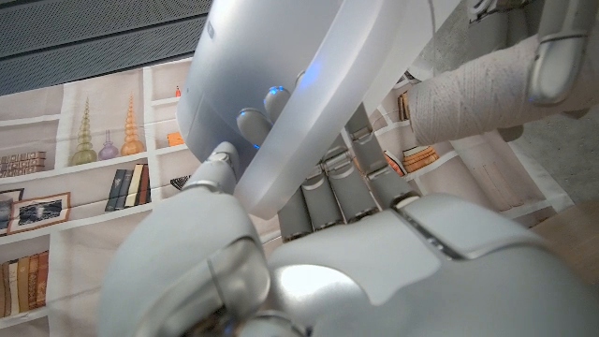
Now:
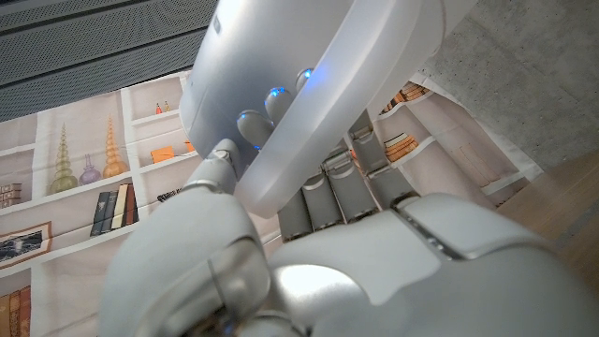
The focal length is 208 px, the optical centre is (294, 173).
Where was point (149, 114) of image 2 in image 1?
[168, 96]
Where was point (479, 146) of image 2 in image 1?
[505, 167]
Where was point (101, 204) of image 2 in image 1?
[117, 181]
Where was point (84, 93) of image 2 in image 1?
[109, 65]
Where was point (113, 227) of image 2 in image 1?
[127, 204]
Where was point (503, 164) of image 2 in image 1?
[528, 189]
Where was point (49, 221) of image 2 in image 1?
[68, 191]
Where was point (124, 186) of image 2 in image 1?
[139, 166]
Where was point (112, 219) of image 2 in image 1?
[126, 197]
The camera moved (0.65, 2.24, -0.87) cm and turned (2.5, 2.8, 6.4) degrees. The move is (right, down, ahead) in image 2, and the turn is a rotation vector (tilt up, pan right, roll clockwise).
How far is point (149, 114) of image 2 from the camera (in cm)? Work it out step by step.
In image 1: (168, 96)
Lens distortion: small, but non-square pixels can throw off triangulation
Depth ≈ 63.5 cm
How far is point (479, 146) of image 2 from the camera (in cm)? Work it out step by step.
In image 1: (505, 167)
Lens distortion: small
Corrected for the turn = (505, 167) rotated by (-2.5, -2.8, -6.4) degrees = (483, 154)
Parallax in y = 154 − 146 = 8 px, too small to triangulate
Depth ≈ 67.4 cm
